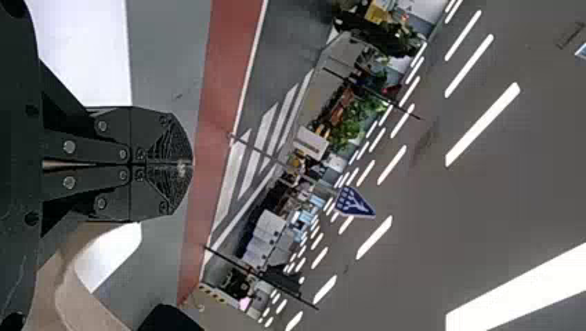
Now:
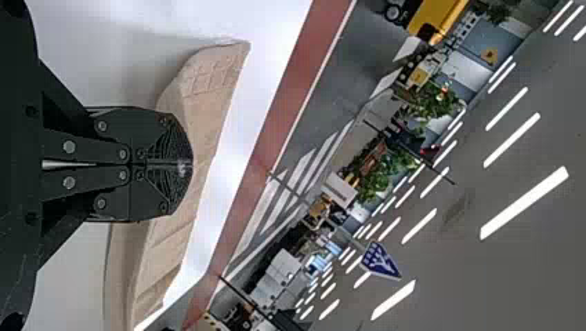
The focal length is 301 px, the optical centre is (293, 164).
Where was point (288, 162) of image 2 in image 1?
[249, 121]
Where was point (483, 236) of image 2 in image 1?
[448, 163]
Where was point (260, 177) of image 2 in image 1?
[220, 140]
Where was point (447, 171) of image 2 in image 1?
[412, 108]
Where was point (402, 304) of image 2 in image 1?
[383, 239]
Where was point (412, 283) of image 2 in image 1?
[389, 219]
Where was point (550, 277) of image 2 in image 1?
[507, 189]
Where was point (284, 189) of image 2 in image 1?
[252, 150]
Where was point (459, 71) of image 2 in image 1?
[415, 3]
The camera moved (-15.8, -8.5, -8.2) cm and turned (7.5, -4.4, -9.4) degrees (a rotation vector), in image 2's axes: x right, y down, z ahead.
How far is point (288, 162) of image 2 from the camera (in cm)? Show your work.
Same point in image 1: (249, 121)
Lens distortion: small
Without the rotation = (249, 121) rotated by (-7.5, 4.4, 9.4) degrees = (277, 156)
Parallax in x = 277 − 288 = -11 px
Pixels from centre = 277 − 293 = -16 px
Depth = (focal length × move right − pixels from centre × move ahead) ÷ parallax = (301 × (-15.8) − (-16) × (-8.2)) ÷ (-11) = (-4755.8 − 131.2) ÷ (-11) = -4887 ÷ (-11) = 444.3 cm
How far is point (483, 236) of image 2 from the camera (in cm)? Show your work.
Same point in image 1: (448, 163)
Lens distortion: small
Without the rotation = (448, 163) rotated by (-7.5, 4.4, 9.4) degrees = (476, 232)
Parallax in x = 476 − 483 = -7 px, too small to triangulate
Depth by eye ≈ 390.0 cm
